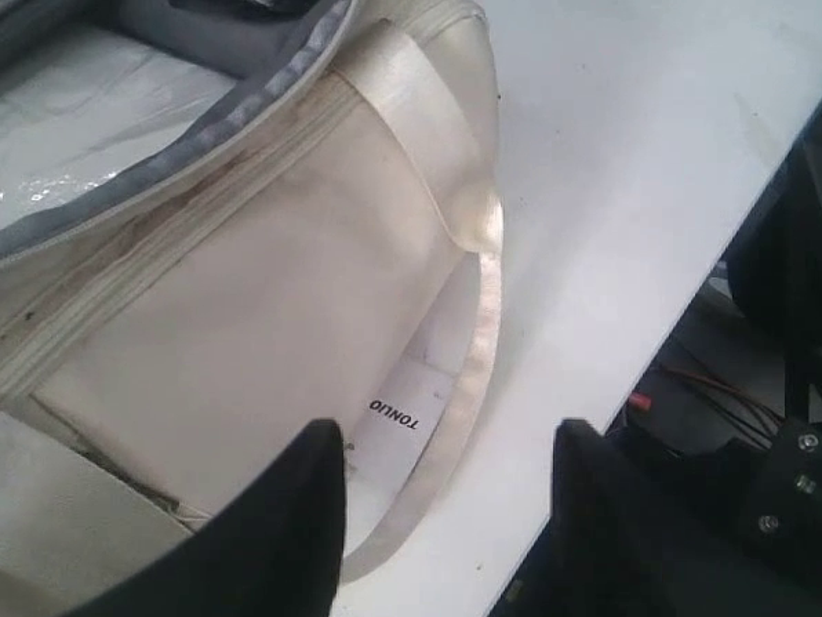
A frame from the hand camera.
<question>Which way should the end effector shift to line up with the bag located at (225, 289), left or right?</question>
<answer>Left</answer>
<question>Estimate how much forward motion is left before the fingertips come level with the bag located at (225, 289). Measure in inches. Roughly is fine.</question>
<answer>5 in</answer>
